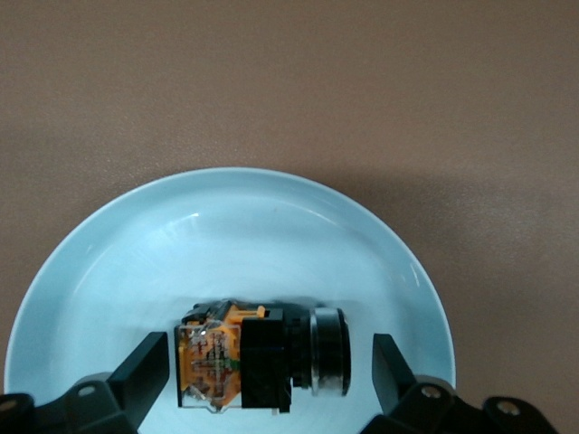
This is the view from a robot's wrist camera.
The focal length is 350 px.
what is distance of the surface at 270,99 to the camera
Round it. Somewhere near 16cm.
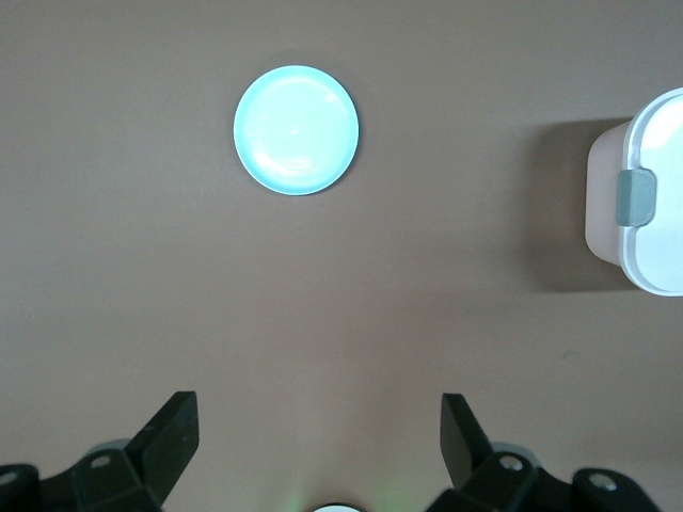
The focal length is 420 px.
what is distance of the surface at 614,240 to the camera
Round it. Somewhere near 53cm.
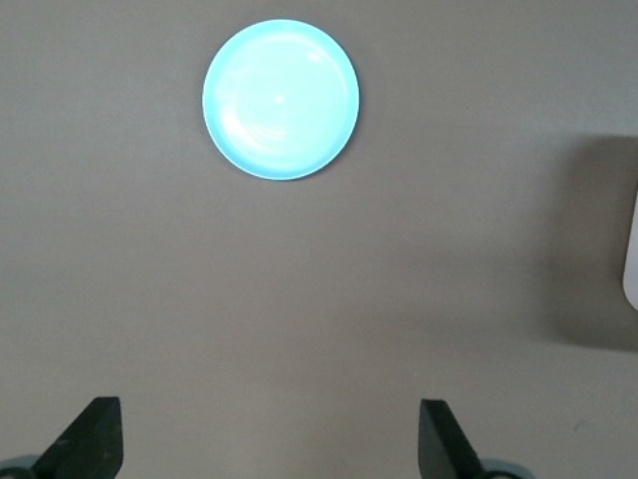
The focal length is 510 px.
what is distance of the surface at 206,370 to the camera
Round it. Somewhere near 66cm.
